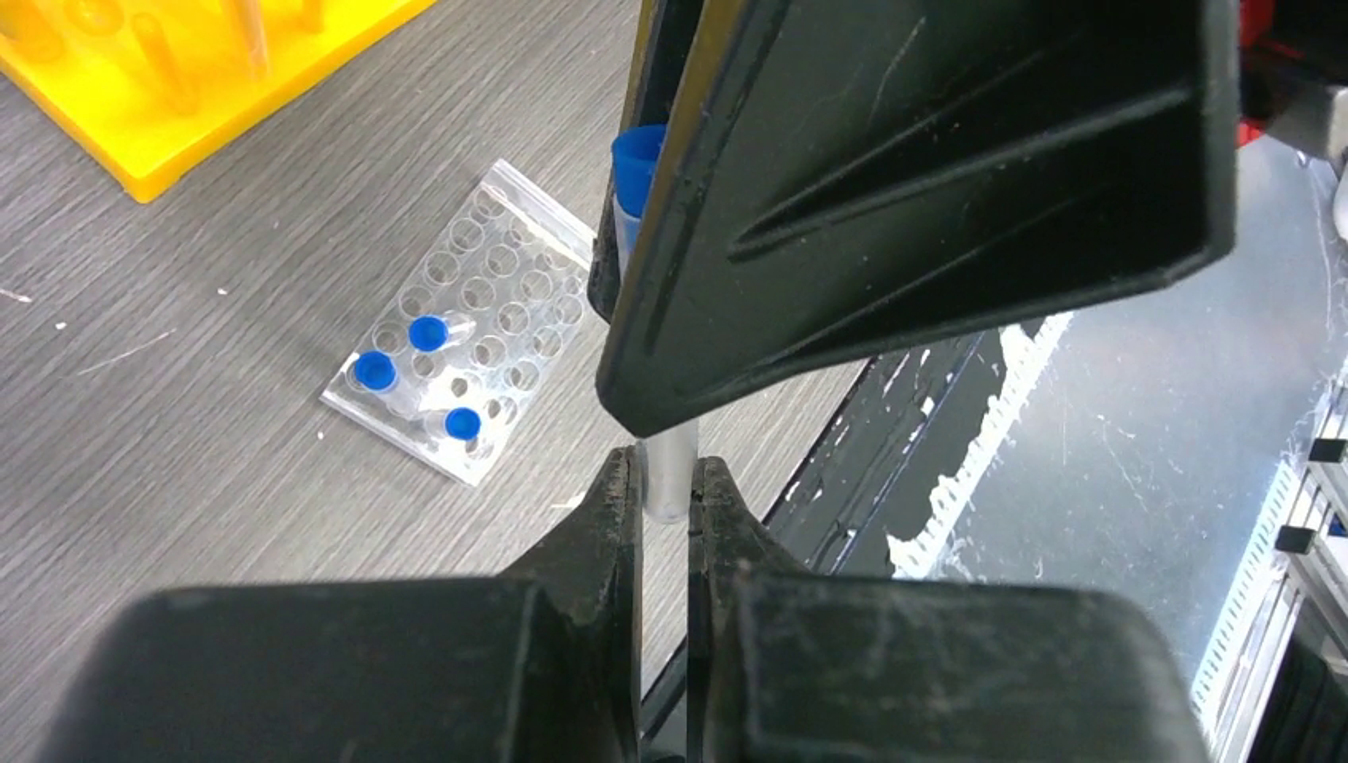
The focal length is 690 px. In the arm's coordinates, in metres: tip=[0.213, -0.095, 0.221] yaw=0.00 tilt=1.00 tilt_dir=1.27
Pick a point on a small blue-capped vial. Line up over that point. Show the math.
Small blue-capped vial: at (372, 369)
Spot straight below the gripper: (489, 444)
Offset right in the image ≈ -0.055 m
Offset up in the image ≈ 0.028 m
Image right, in the arm's axes = (cos(yaw), sin(yaw)) = (cos(0.00), sin(0.00)) = (1.000, 0.000)
Image up, in the arm's axes = (-sin(yaw), cos(yaw)) = (0.000, 1.000)
Move = offset right · image right + offset up · image up = -0.055 · (1.000, 0.000) + 0.028 · (0.000, 1.000) = (-0.055, 0.028) m
New position = tip + move = (0.213, -0.095) + (-0.055, 0.028) = (0.158, -0.067) m
Length of the move = √((-0.055)² + 0.028²) = 0.062 m
Lined up to begin with (within 0.02 m)? 0.062 ≥ 0.02, so no
